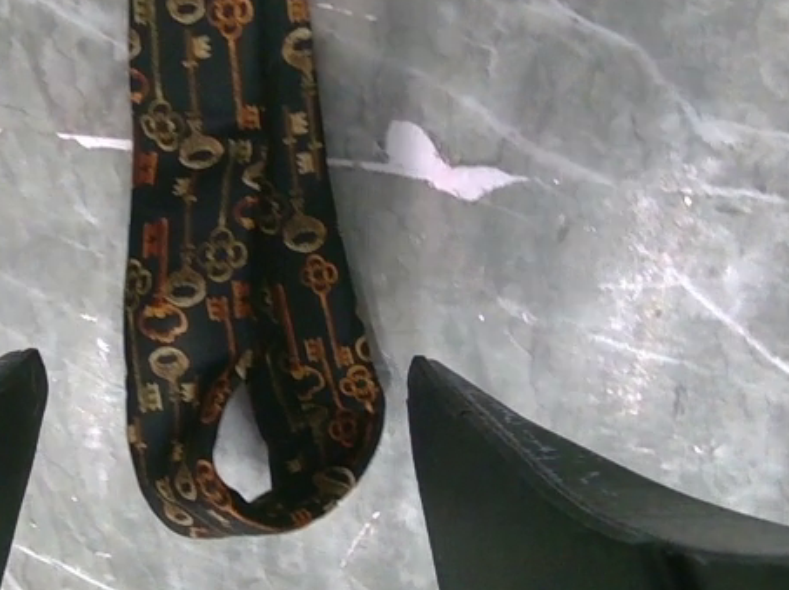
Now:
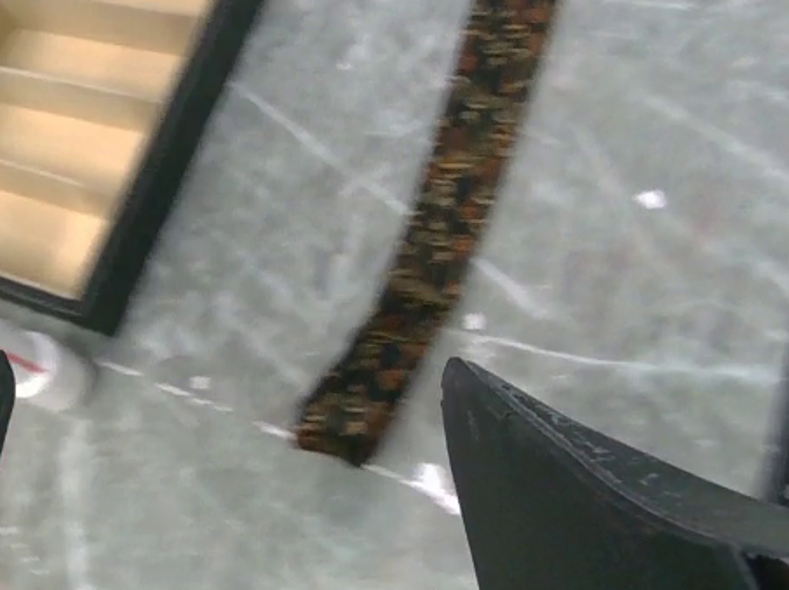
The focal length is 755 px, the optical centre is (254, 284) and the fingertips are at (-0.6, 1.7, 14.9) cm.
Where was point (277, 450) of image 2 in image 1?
[114, 174]
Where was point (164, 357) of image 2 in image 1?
out of view
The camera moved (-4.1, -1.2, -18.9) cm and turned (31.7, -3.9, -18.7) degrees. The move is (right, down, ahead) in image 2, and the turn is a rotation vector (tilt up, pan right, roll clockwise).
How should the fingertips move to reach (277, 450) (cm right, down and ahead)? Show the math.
Same point in image 1: (114, 174)
Lens distortion: small
Corrected for the turn = (114, 174) rotated by (-31.7, 3.9, 18.7) degrees = (133, 567)
Shift in x = 133 - 277 = -144 px
Pixels from centre = 133 - 254 = -121 px
Depth = (focal length · move right - pixels from centre · move ahead) / shift = (755 · (-4.1) - (-121) · (-18.9)) / (-144) = (-3095.5 - 2286.9) / (-144) = -5382.4 / (-144) = 37.4 cm
Right of the camera = (x - centre x) · depth / focal length = (277 - 254) · 37.4 / 755 = 1.1 cm
Down from the camera = (y - centre y) · depth / focal length = (450 - 284) · 37.4 / 755 = 8.2 cm
From the fingertips = (right, down, depth) - fingertips = (1.1, 8.2, 37.4) - (-0.6, 1.7, 14.9) = (1.7, 6.5, 22.5) cm
Between the fingers? no
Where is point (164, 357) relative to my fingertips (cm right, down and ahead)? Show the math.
Same point in image 1: out of view, so can't triangulate
Depth ≈ 40.5 cm
Right of the camera = (x - centre x) · depth / focal length = (164 - 254) · 40.5 / 755 = -4.8 cm
Down from the camera = (y - centre y) · depth / focal length = (357 - 284) · 40.5 / 755 = 3.9 cm
From the fingertips = (right, down, depth) - fingertips = (-4.8, 3.9, 40.5) - (-0.6, 1.7, 14.9) = (-4.2, 2.2, 25.6) cm
Between the fingers? no
